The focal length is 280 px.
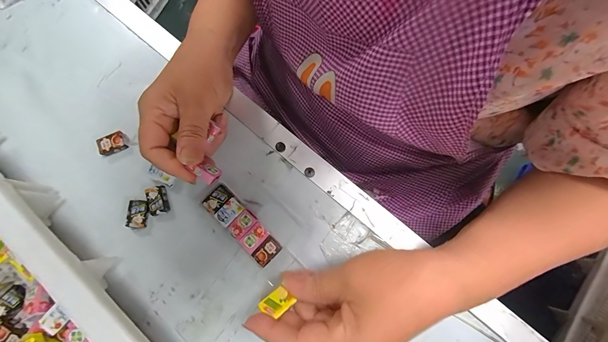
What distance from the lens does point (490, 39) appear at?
0.14 metres

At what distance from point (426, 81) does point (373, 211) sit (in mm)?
133

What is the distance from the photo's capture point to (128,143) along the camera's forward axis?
280 mm

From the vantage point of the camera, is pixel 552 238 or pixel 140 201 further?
pixel 140 201

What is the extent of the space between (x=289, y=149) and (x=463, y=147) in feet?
0.50

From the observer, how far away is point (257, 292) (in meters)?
0.25

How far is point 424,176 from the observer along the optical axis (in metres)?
0.30

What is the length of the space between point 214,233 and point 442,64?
0.751ft

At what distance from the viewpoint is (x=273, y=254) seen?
252mm

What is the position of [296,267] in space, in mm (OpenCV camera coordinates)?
(-7, 90, 259)

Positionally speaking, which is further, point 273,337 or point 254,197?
point 254,197

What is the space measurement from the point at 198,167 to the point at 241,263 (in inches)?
3.95

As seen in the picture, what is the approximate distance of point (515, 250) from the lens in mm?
190

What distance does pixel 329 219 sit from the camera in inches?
10.52

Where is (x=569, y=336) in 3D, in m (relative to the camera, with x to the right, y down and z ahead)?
(0.385, 0.240, 0.404)

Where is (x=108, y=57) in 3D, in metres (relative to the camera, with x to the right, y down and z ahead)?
(-0.208, -0.122, 0.298)

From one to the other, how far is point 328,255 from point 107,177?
9.04 inches

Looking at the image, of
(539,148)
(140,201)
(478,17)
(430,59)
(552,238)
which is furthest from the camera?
(140,201)

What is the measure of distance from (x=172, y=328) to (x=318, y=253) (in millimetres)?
144

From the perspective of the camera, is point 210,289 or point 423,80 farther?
point 210,289

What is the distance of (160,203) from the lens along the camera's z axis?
10.30 inches

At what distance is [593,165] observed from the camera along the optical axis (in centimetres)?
19.5

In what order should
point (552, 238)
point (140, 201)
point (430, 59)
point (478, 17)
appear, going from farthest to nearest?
1. point (140, 201)
2. point (552, 238)
3. point (430, 59)
4. point (478, 17)
